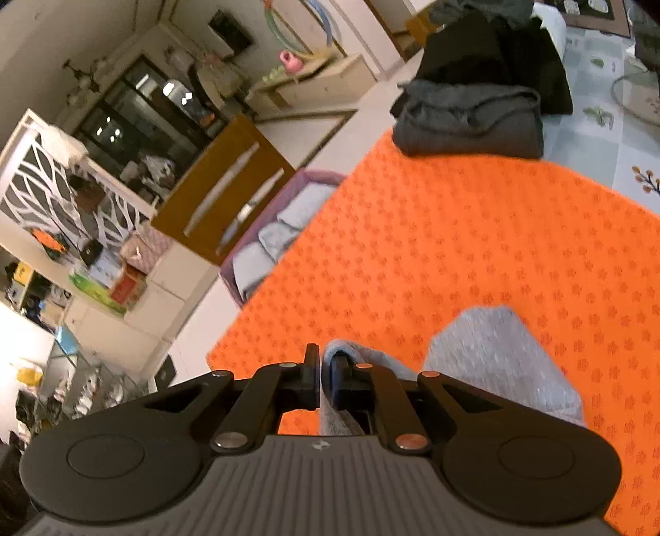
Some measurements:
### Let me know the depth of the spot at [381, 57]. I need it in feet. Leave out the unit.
7.4

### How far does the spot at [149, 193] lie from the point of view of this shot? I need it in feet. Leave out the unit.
9.1

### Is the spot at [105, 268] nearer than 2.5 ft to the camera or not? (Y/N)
N.

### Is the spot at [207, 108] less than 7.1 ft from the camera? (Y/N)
N.

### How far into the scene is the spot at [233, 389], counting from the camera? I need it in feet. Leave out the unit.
0.3

